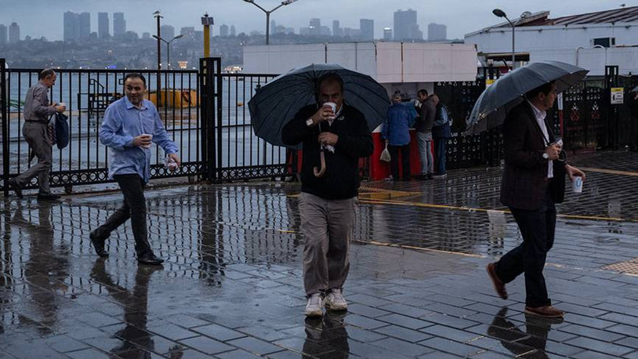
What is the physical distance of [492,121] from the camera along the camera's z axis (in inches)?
286

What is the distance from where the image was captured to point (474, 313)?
7.18 meters

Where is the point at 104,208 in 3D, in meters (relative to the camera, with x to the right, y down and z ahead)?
(-2.80, 0.38, 12.91)

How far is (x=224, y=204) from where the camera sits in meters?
13.5

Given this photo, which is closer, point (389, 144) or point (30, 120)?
point (30, 120)

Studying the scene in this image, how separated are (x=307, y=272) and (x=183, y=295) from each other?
1227 mm

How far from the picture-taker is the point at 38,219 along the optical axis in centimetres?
1184

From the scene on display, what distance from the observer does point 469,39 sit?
63.5 m

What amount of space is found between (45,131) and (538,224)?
8.42 metres

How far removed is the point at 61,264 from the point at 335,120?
335 cm

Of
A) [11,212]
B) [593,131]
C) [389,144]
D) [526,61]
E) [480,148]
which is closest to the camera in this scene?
[11,212]

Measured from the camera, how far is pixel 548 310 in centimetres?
703

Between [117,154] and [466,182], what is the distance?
30.1 feet

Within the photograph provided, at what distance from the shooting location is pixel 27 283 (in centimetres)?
812

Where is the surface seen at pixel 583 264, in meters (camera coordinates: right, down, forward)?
(2.44, 0.78, 9.12)

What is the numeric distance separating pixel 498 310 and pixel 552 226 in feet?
2.41

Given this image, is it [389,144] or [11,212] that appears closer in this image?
[11,212]

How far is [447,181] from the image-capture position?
1714 cm

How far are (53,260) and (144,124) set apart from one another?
4.99 feet

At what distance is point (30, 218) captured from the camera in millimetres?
11891

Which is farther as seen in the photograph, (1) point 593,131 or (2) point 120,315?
(1) point 593,131

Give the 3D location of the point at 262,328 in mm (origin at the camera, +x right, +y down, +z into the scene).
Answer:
(-386, 1009, 6723)

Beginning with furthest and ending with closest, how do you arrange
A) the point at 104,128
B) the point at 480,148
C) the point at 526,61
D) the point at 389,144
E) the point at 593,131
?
the point at 526,61
the point at 593,131
the point at 480,148
the point at 389,144
the point at 104,128
